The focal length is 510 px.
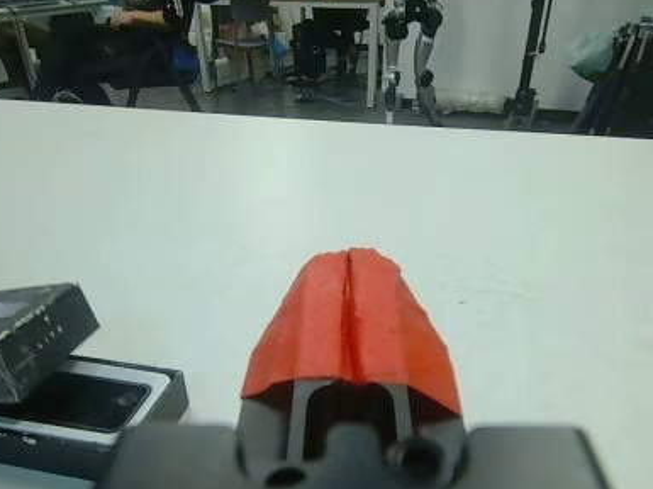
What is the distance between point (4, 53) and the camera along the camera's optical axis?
3093 millimetres

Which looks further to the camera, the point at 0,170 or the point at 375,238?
the point at 0,170

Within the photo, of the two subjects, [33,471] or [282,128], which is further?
[282,128]

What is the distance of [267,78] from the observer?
406.4 cm

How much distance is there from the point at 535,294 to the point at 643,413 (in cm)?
10.4

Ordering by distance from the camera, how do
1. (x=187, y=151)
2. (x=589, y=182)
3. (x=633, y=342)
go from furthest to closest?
(x=187, y=151)
(x=589, y=182)
(x=633, y=342)

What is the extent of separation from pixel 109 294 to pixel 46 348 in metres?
0.12

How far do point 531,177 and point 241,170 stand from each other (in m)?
0.28

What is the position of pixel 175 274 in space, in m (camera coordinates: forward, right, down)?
(0.344, -0.101, 0.021)

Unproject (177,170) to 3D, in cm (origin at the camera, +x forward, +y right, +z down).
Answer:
(53.0, -15.0, -7.3)

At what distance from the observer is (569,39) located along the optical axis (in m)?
3.14

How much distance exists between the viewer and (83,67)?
8.858 ft

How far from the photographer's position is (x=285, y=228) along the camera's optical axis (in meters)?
0.41

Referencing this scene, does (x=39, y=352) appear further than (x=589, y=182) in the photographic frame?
No

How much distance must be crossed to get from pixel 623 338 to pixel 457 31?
11.167 ft

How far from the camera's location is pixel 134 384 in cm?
21.9

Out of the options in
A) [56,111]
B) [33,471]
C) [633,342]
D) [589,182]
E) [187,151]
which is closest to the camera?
[33,471]

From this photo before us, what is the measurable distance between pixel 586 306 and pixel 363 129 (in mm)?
399

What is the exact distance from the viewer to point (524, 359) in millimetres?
259

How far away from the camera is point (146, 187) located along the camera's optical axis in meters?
0.49

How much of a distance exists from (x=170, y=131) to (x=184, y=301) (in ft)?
1.30

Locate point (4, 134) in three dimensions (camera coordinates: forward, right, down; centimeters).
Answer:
(65.1, -39.2, -13.1)

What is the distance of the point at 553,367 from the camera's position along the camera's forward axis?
252mm
